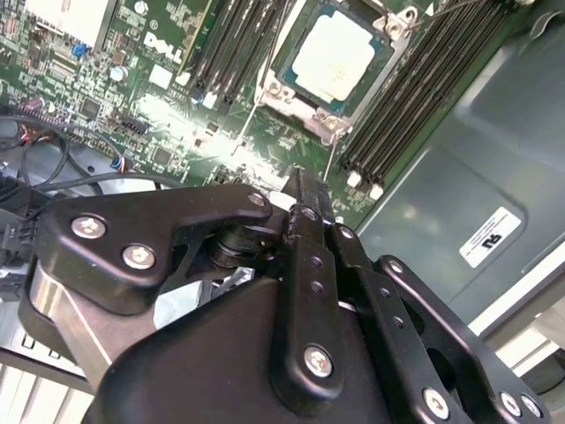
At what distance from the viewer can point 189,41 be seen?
231 millimetres

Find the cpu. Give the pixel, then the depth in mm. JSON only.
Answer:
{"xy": [335, 56], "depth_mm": 227}

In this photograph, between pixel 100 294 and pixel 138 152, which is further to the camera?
pixel 138 152

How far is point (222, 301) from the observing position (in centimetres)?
7.5

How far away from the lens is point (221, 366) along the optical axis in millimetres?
60

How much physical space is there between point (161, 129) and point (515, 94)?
0.767 feet

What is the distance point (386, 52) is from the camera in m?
0.232

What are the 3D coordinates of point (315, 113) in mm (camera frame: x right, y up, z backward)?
(24, 68, -246)

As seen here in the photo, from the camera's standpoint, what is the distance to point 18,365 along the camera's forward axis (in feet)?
0.833

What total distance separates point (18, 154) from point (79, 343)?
0.257 meters

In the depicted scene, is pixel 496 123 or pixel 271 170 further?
pixel 271 170

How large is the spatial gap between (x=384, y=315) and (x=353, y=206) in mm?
207

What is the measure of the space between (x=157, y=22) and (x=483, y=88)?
22.2 centimetres

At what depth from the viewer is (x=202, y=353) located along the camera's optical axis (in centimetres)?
6.1

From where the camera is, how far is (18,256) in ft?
0.741

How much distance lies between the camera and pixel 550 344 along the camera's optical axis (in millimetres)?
353

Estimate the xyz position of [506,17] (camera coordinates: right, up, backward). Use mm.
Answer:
(144, 123, -221)
